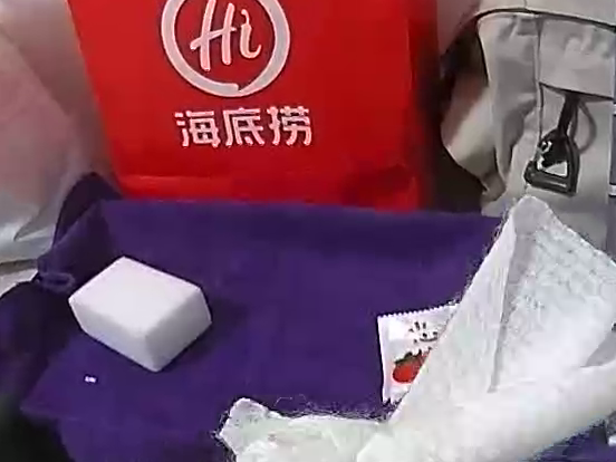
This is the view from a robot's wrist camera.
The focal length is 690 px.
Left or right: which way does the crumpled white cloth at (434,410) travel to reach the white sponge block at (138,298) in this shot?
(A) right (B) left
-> (B)
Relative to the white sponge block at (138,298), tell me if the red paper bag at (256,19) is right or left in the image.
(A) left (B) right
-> (B)
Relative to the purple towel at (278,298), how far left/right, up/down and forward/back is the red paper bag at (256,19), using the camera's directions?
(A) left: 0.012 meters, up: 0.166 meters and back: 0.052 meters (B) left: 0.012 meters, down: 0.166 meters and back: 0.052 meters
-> (A)
